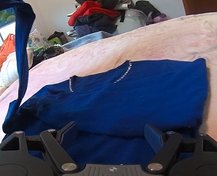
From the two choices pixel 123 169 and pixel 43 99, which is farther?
pixel 43 99

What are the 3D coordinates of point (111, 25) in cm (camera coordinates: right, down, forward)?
(3.5, -81.5, 178.4)

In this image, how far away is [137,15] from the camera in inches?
68.66

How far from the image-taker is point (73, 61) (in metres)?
0.610

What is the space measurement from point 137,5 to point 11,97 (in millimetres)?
2085

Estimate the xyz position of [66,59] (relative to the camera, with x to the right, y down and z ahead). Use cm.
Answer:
(-19.9, -13.7, 67.9)

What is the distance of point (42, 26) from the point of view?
107.56 inches

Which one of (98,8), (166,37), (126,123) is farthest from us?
(98,8)

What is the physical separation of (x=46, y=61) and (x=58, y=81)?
17.28 inches

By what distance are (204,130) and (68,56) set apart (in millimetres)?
707

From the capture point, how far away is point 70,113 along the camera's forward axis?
254mm

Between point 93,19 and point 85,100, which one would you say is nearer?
point 85,100

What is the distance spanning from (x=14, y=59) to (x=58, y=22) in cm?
214.3

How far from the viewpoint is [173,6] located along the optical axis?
1875 millimetres

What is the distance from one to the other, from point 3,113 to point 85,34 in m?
1.479

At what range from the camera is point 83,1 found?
5.825 feet

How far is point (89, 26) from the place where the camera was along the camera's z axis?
172.8cm

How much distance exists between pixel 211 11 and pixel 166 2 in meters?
0.743

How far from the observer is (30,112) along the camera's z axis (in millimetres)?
320

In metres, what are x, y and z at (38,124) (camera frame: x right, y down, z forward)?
(-0.142, 0.073, 0.267)

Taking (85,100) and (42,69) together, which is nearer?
(85,100)

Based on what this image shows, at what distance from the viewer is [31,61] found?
2.932 feet

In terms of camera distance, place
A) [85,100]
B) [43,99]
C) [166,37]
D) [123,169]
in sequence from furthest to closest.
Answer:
[166,37], [43,99], [85,100], [123,169]
